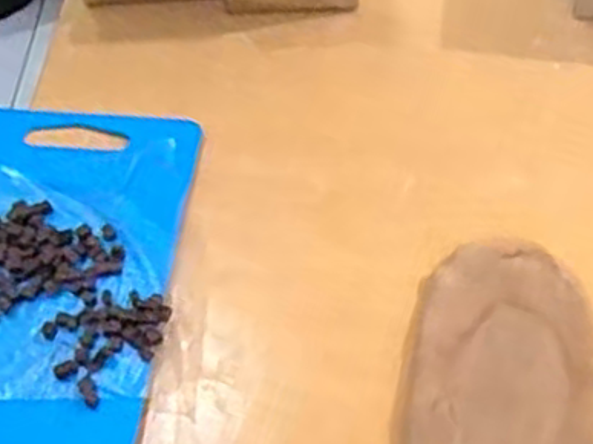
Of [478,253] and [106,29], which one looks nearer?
[478,253]

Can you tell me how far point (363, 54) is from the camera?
0.817 metres

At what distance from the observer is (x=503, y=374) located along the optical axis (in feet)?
2.095

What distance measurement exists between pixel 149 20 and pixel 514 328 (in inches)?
17.00

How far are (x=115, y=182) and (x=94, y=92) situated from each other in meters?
0.118

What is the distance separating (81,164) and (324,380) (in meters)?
0.260

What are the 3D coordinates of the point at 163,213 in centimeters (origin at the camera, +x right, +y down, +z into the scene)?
(-9.9, -0.6, 71.7)

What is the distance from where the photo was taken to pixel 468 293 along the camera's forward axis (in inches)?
26.35

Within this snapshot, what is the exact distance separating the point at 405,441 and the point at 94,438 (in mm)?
207

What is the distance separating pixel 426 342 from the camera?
65.5cm

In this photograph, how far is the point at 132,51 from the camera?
83.3cm

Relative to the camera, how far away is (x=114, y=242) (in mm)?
710

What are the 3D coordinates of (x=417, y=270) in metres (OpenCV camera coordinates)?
(0.092, 0.037, 0.703)

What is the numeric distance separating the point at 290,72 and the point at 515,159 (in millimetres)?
207

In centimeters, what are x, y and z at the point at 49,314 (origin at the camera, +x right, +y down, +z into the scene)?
(-17.5, 6.6, 68.4)

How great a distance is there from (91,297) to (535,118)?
38.3 centimetres

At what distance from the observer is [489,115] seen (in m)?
0.772

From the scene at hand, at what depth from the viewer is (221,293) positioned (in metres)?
0.689

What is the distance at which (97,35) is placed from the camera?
838 mm

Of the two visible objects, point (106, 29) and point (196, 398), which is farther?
point (106, 29)
